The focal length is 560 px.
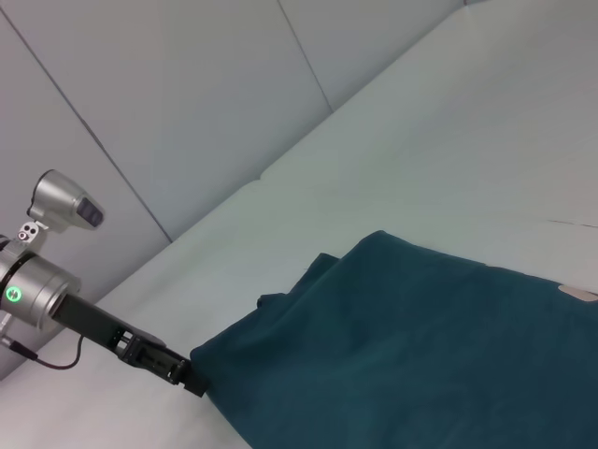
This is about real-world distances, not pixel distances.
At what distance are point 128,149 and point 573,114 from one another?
632 mm

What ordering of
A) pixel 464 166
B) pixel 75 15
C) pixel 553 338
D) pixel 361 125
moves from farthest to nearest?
pixel 361 125 > pixel 75 15 > pixel 464 166 > pixel 553 338

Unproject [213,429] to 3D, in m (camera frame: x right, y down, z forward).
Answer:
(-0.081, 0.180, 0.507)

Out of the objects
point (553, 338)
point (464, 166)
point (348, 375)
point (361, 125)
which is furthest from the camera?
point (361, 125)

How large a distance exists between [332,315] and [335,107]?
635 mm

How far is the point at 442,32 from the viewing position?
1114 mm

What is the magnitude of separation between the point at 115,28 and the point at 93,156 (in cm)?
19.3

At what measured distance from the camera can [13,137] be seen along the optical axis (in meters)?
0.808

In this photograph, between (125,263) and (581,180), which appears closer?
(581,180)

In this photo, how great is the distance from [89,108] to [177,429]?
52.8cm

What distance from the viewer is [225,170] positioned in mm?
991

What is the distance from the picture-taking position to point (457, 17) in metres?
1.138

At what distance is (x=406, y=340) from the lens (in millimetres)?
472

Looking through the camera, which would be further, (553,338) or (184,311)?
(184,311)

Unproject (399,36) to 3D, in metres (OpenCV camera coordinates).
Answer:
(0.188, -0.379, 1.130)

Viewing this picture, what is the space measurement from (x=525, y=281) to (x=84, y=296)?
68.5cm

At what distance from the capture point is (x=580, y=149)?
0.574 m

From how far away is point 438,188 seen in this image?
0.648 meters

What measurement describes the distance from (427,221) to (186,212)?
0.492 meters

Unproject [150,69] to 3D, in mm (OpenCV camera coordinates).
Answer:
(-239, -246, 889)

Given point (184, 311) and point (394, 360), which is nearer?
point (394, 360)

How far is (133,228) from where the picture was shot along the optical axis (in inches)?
36.36

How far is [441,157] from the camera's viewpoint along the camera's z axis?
0.706m
